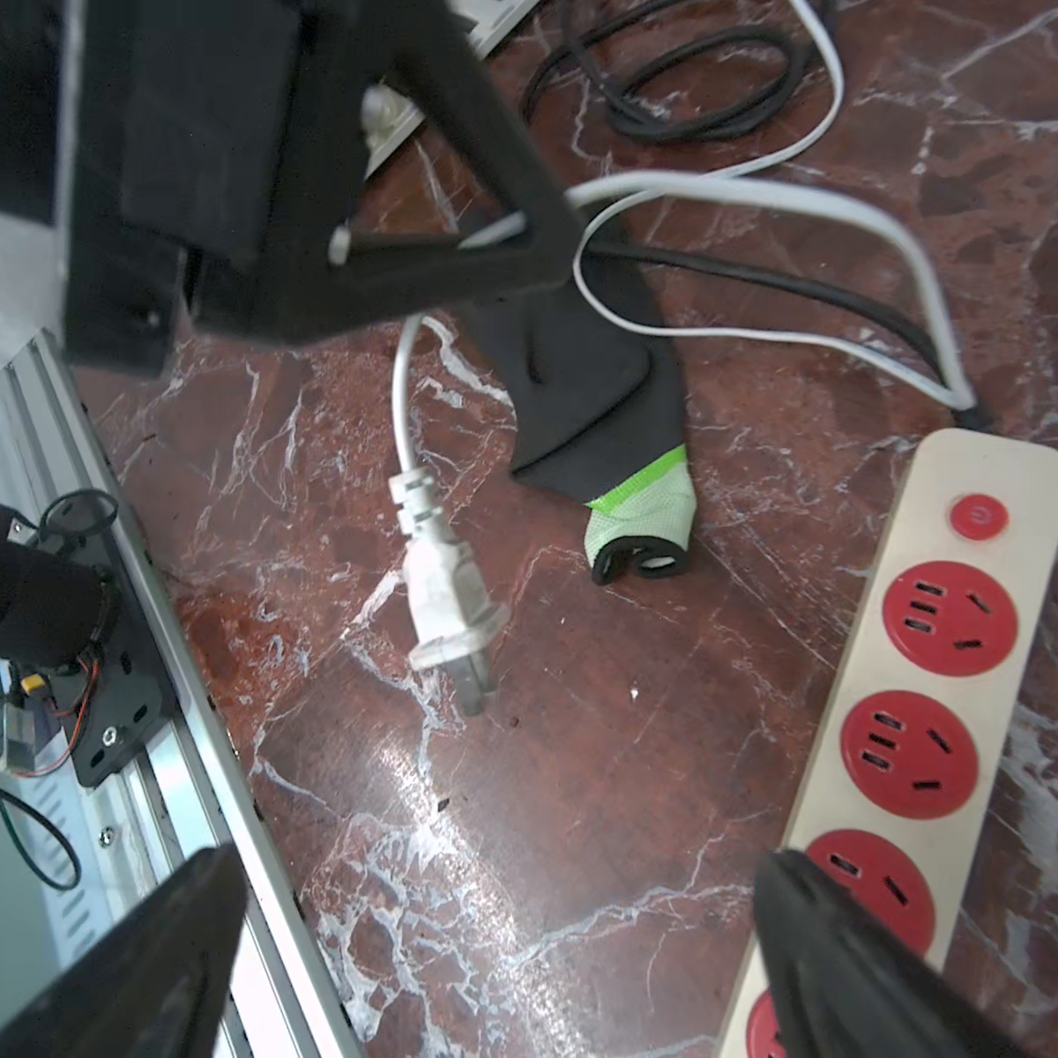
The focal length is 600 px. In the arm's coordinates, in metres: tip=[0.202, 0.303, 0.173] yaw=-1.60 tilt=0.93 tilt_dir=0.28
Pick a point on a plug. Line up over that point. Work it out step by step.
Plug: pixel (458, 619)
Where the gripper would land: (653, 836)
Offset right in the picture ≈ -0.018 m
Offset up in the picture ≈ 0.046 m
Picture right, in the arm's axes = (cos(yaw), sin(yaw)) = (cos(-1.60), sin(-1.60)) = (-0.029, -1.000)
Picture up, in the arm's axes = (-sin(yaw), cos(yaw)) = (1.000, -0.029)
Move = offset right × picture right + offset up × picture up = -0.018 × (-0.029, -1.000) + 0.046 × (1.000, -0.029) = (0.047, 0.017) m
Target = tip + move = (0.202, 0.303) + (0.047, 0.017) = (0.249, 0.320) m
Length of the move = √(0.047² + 0.017²) = 0.050 m
Lined up to begin with (within 0.02 m)? 0.050 ≥ 0.02, so no
